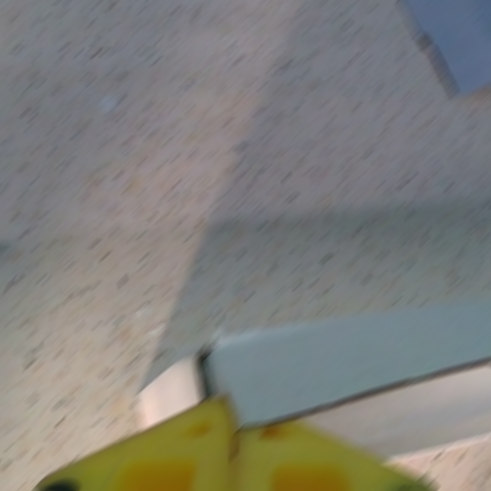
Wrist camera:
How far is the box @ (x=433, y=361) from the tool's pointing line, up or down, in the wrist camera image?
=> up by 0.6 cm
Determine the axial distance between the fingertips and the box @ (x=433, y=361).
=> 1.4 cm
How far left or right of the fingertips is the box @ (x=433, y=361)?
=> right by 4.1 cm
